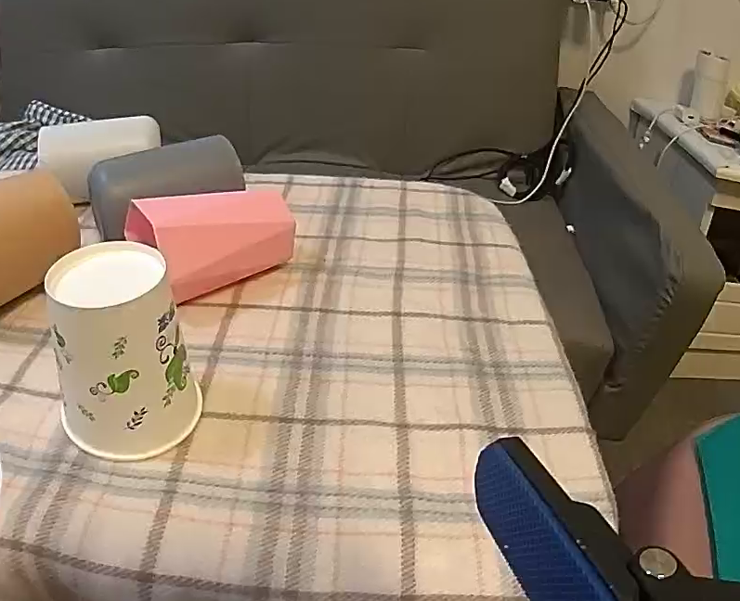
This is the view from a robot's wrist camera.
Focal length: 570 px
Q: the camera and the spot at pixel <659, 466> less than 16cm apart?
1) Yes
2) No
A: 2
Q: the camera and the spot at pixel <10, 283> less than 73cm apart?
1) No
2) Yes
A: 2
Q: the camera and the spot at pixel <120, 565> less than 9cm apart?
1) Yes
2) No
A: 2
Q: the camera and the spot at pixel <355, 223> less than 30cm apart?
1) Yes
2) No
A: 2
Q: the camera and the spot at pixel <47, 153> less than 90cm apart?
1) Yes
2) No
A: 1
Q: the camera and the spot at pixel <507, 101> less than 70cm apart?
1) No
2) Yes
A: 1
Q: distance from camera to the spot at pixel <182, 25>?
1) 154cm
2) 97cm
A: 2
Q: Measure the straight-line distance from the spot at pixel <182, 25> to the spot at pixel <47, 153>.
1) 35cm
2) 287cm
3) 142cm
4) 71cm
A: 4
